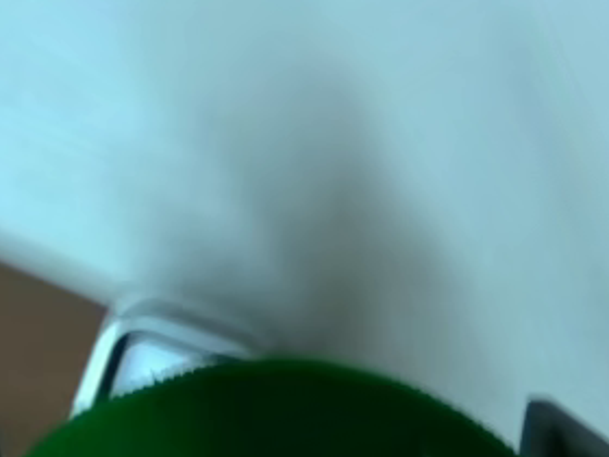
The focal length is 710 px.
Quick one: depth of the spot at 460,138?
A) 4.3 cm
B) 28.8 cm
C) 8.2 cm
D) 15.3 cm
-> B
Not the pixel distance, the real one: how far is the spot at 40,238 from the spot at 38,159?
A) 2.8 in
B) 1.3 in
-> A
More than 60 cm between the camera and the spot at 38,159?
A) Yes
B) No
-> B
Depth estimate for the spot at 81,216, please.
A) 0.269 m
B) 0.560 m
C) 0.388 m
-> C
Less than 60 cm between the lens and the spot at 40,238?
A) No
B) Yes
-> B
